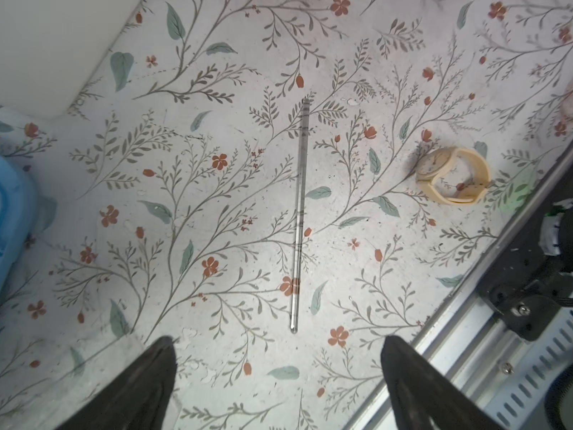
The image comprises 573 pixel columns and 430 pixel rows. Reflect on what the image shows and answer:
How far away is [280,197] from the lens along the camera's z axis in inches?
8.69

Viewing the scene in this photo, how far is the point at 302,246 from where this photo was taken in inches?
8.74

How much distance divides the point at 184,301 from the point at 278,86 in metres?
0.201

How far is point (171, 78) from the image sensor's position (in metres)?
0.212

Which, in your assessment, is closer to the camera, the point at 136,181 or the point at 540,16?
the point at 136,181

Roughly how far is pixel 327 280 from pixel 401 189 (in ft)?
0.355

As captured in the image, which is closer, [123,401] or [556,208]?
[123,401]

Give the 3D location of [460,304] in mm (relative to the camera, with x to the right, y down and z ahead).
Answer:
(168, 81, 236)

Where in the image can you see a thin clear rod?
[300,215]

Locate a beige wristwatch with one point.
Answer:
(453, 175)

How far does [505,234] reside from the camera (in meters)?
0.242

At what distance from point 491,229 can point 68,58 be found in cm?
41.1

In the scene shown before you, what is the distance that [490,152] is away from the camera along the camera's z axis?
243 millimetres

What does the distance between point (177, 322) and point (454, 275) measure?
26.3 centimetres

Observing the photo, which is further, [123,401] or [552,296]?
[552,296]

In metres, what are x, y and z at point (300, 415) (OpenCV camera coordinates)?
(0.013, 0.170, 0.219)

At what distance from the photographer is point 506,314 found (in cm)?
22.8

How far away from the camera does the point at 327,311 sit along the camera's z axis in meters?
0.223

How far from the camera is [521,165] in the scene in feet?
0.806
